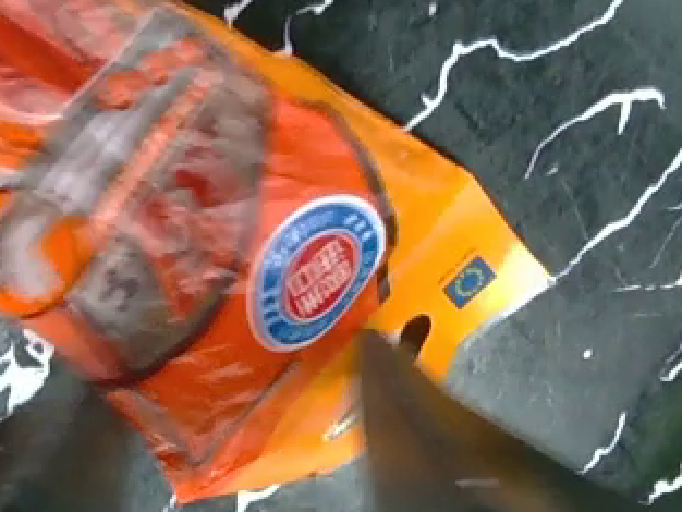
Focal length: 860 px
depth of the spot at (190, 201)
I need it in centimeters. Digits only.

11.0

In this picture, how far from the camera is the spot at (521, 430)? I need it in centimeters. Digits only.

17.7

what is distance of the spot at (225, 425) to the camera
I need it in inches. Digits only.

5.0

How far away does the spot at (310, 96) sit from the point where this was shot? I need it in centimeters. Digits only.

13.2

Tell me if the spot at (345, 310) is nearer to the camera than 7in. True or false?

true

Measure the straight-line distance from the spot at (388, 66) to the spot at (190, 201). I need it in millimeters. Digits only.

49

